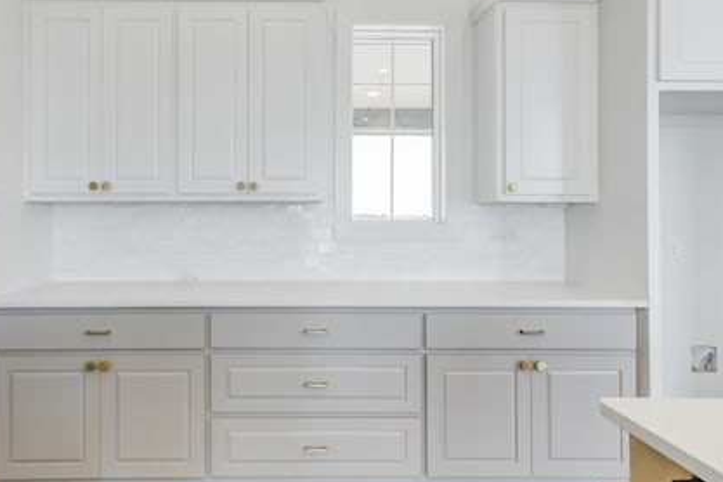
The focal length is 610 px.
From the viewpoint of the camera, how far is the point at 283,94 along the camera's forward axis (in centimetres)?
289

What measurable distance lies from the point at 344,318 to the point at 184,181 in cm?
101

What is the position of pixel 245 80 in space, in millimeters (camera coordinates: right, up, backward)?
(-558, 766, -2874)

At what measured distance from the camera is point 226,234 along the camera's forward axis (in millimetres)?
3205

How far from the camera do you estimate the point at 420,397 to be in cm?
266

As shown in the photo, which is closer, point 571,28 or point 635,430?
point 635,430

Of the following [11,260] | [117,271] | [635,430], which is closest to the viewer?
[635,430]

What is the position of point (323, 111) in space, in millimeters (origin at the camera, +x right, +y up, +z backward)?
(-189, 619, -2934)

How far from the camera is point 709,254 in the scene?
3.38m

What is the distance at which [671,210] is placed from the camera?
11.0ft

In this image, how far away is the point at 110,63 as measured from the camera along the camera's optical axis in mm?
2789

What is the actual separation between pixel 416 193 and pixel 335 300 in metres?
1.02

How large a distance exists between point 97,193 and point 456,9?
2088 millimetres

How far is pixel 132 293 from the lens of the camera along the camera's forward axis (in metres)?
2.66

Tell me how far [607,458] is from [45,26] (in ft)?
10.3

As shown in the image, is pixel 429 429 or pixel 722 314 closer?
pixel 429 429

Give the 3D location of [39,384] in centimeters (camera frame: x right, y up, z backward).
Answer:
(-134, -60, -242)

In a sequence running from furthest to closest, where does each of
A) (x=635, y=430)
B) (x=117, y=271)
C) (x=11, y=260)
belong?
(x=117, y=271) > (x=11, y=260) > (x=635, y=430)

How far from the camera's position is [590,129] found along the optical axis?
9.98ft

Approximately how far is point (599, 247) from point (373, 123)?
1.28m

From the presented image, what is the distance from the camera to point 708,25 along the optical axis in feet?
8.87

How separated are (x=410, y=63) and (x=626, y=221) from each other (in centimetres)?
135

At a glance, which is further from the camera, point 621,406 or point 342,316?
point 342,316
